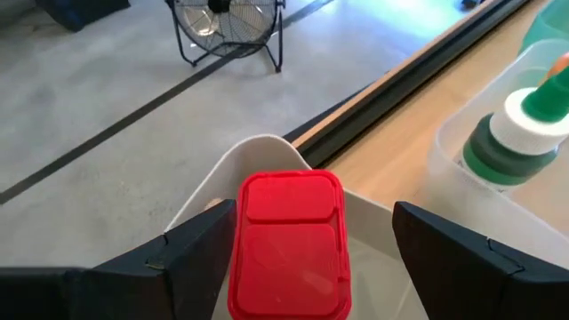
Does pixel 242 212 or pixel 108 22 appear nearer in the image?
pixel 242 212

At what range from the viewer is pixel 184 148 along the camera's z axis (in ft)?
4.344

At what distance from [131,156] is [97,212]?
28.3cm

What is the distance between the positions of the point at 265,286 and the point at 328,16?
75.35 inches

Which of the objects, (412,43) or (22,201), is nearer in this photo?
(22,201)

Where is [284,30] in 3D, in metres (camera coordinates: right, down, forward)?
(-0.018, -0.794, 1.722)

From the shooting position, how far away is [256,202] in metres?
0.124

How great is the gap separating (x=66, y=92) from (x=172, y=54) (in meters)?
0.641

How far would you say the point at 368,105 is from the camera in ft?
0.767

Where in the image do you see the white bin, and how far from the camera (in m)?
(258, 148), 0.149 m

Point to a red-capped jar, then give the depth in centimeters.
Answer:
[289,244], 11.3 centimeters

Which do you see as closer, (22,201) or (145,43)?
(22,201)

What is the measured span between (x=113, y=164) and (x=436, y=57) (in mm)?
1425

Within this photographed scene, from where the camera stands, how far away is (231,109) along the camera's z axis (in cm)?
142.0

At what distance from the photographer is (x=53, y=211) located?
122.7 cm

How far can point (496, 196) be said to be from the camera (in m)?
0.134

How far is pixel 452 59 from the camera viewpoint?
26.3cm

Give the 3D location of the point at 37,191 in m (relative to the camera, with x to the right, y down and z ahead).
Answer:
(-1.135, 0.131, 1.295)

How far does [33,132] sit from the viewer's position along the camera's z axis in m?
1.506
